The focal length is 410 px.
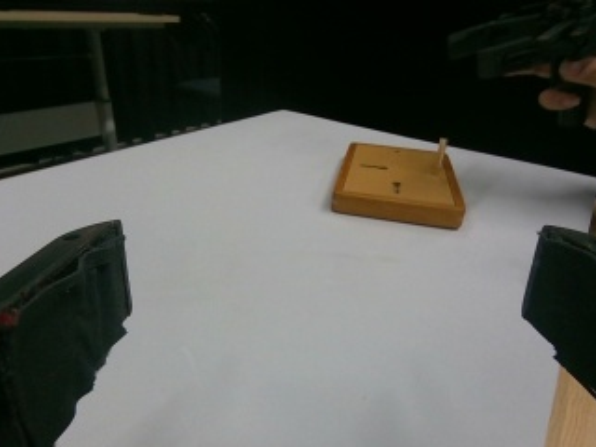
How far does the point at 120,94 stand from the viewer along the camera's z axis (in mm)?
1820

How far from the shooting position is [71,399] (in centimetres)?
7.0

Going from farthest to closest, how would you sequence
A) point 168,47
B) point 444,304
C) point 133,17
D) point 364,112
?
point 168,47
point 133,17
point 364,112
point 444,304

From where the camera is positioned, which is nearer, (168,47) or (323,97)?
(323,97)

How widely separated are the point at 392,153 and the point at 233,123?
0.924 ft

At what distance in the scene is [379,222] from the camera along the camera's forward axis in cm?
37.5

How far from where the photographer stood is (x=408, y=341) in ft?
0.796

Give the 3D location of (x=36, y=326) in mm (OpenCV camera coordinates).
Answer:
(-40, 16, 61)

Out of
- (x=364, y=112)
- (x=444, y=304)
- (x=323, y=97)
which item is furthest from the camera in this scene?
(x=323, y=97)

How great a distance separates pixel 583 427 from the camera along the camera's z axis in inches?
7.86

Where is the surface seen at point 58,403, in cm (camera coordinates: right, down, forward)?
(-4.0, 3.0, 6.6)

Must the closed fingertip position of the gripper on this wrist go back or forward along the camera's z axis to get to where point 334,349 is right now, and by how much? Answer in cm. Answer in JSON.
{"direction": "forward", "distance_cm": 12.0}

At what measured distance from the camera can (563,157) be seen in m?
0.554

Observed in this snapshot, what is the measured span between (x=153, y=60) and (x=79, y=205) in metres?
1.709

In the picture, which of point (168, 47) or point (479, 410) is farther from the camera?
point (168, 47)

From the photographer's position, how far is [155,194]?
1.317 ft

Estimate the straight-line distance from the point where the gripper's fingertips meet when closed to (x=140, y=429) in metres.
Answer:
0.136

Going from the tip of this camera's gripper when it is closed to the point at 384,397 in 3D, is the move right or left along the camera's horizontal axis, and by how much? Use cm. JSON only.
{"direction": "right", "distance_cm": 3.7}

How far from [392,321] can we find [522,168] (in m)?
0.388

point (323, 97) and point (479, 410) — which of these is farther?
point (323, 97)

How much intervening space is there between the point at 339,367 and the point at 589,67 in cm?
34.1

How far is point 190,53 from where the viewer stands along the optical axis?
1.914 m

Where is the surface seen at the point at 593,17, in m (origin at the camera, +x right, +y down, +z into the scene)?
(0.236, -0.165, 0.326)

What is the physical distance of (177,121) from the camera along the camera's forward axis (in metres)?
2.019

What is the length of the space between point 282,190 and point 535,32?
28.0cm

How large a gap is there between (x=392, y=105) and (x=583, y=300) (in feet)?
2.370

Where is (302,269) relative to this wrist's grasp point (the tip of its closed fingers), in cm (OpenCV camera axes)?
(-0.4, 2.7, 19.0)
